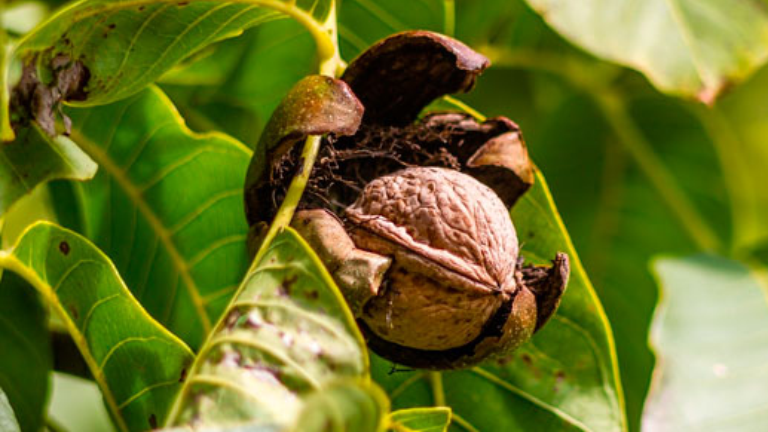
Checking the surface at (64, 204) against the walnut located at (412, 204), the farther from the camera turns out to be the surface at (64, 204).
Checking the dark spot on leaf located at (48, 94) against the surface at (704, 21), the farther from the camera turns out to be the surface at (704, 21).
Checking the surface at (202, 213) against the walnut shell located at (435, 256), the farther from the camera turns out to be the surface at (202, 213).
The distance separating the dark spot on leaf located at (48, 94) and the walnut located at (412, 204) is roughly 7.6 centimetres.
From the viewpoint of this photo, the surface at (268, 331) is 26.6 centimetres away.
